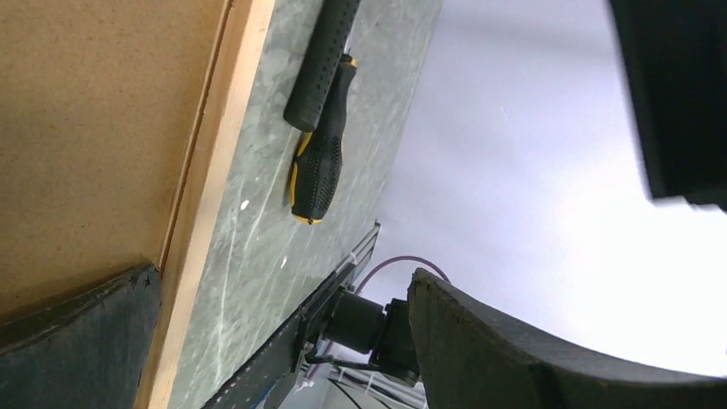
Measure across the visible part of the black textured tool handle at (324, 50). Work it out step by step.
Real span: about 1.8 cm
Opposite edges: (308, 45), (340, 56)
Apparent span = sqrt((340 - 308)^2 + (56 - 45)^2) = 34 px
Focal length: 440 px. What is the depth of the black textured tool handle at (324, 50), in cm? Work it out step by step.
Depth = focal length * real span / apparent span = 440 * 1.8 / 34 = 23.3 cm
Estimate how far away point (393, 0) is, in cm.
36.6
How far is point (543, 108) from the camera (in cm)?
65.4
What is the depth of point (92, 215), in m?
0.12
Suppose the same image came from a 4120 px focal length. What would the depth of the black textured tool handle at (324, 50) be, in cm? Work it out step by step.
Depth = focal length * real span / apparent span = 4120 * 1.8 / 34 = 218.1 cm
